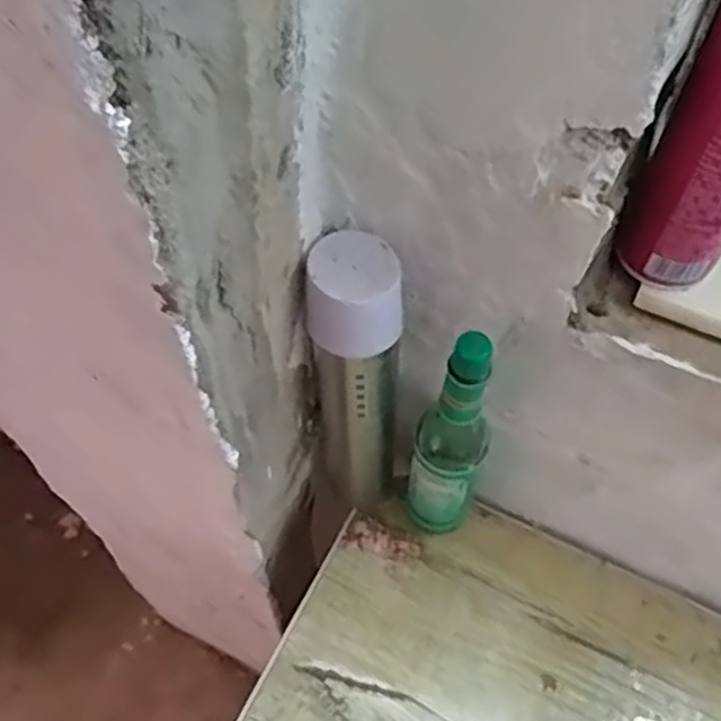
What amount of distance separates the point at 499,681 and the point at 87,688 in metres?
0.89

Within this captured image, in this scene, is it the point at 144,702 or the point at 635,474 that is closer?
the point at 635,474

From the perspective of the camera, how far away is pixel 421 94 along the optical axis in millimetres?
338

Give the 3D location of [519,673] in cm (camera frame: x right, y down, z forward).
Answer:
(11.4, 22.4, 56.2)

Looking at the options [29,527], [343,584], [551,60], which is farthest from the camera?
[29,527]

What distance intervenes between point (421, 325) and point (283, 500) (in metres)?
0.19

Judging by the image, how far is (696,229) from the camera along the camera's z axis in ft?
1.22

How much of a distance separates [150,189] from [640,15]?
17.5cm

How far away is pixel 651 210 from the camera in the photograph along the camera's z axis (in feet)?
1.24

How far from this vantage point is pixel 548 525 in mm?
627

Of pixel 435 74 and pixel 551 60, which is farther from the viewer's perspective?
pixel 435 74

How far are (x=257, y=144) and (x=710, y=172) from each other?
0.20m

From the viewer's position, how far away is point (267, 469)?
514 mm

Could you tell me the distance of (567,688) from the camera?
557 millimetres

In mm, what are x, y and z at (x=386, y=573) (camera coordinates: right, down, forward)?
(20, 164, 601)

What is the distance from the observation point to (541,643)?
0.57 metres

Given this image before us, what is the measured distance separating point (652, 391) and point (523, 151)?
0.17 meters

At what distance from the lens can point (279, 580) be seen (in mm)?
709

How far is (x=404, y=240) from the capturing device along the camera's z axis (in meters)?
0.42

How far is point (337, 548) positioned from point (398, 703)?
0.396 feet

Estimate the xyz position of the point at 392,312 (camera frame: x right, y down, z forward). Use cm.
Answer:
(1.7, -2.6, 42.5)

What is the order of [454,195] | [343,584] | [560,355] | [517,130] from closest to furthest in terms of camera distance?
[517,130]
[454,195]
[560,355]
[343,584]

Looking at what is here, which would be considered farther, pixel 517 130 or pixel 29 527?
pixel 29 527
